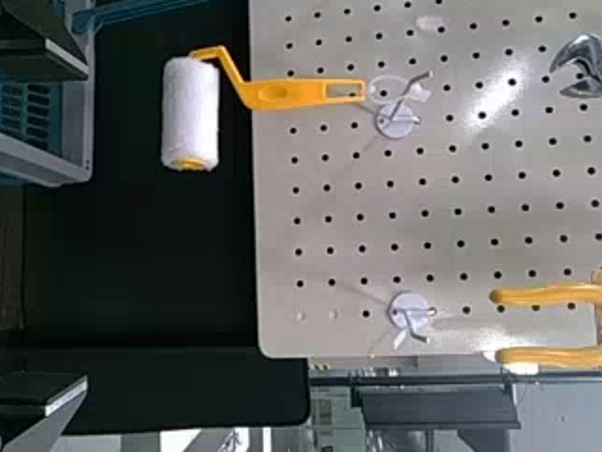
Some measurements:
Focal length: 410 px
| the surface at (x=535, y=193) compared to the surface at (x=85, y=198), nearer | the surface at (x=535, y=193) |
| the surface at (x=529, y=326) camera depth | 13.9 inches |
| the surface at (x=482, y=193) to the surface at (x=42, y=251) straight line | 17.4 inches |
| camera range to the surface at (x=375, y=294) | 14.4 inches |
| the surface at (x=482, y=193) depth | 14.5 inches |
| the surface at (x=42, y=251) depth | 16.5 inches |
